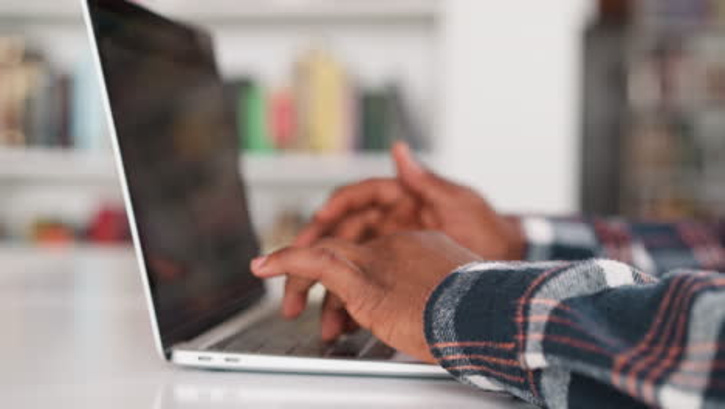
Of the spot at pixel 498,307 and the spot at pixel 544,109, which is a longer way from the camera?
The spot at pixel 544,109.
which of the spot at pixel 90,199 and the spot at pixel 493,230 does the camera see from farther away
The spot at pixel 90,199.
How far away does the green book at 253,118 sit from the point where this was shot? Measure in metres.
3.35 m.
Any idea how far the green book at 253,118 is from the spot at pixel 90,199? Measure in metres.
0.73 m.
